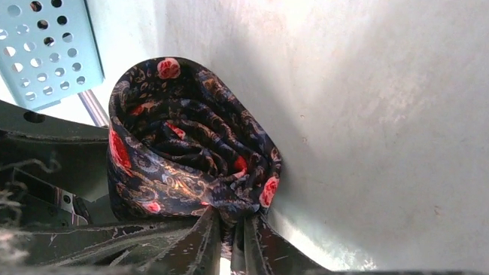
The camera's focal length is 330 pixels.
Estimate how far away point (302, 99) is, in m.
0.106
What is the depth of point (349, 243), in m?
0.116
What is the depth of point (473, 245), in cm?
7.7
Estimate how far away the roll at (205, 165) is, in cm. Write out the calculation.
True size: about 7.0 cm
Edges: (109, 114), (271, 201)
Apparent size = sqrt((271 - 109)^2 + (201 - 114)^2) = 184 px
Distance = focal length * true size / apparent size = 330 * 7.0 / 184 = 12.6 cm
